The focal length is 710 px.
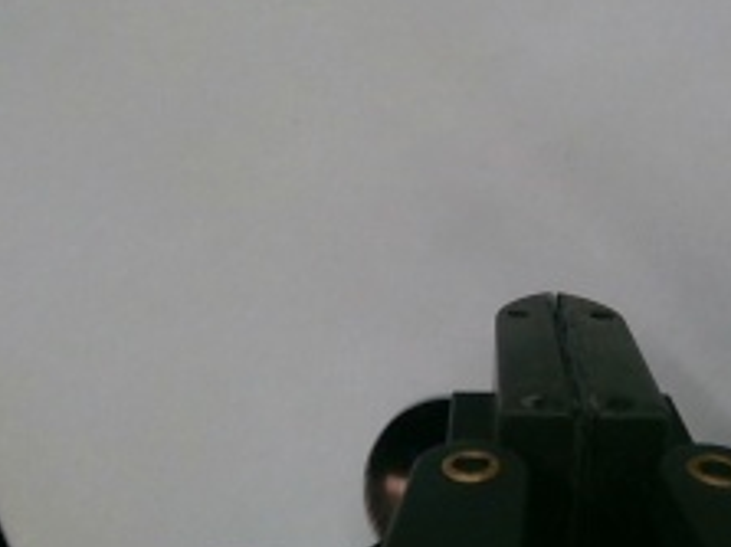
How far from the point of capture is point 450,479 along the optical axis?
68 millimetres

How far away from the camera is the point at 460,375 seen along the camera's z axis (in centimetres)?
14.9

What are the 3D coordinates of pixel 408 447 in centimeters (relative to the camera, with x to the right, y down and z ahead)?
(0.8, 3.1, 12.8)

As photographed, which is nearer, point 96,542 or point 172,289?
point 96,542

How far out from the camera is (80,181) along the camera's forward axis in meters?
0.206

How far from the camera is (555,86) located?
0.587 feet

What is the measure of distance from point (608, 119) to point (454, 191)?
4.2 centimetres

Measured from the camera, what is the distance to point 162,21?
0.756ft

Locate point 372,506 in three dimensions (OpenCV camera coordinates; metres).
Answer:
(0.002, 0.043, 0.130)

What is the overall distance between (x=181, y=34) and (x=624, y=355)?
0.602 feet

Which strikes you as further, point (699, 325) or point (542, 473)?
point (699, 325)

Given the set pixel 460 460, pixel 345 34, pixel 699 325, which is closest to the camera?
pixel 460 460

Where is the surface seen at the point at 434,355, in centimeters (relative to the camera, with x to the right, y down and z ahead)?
(1.5, 1.8, 15.3)

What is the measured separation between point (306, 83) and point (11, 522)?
0.126m

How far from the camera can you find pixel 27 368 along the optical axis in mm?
179

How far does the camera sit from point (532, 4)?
19.4 centimetres

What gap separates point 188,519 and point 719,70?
0.161 metres

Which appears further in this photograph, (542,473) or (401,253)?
(401,253)

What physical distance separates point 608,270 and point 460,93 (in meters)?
0.064

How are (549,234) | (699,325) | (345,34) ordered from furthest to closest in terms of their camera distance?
(345,34) → (549,234) → (699,325)

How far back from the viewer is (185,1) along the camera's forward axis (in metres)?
0.232

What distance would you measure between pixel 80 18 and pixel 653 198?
18.6cm

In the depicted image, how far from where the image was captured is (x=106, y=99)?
0.719ft
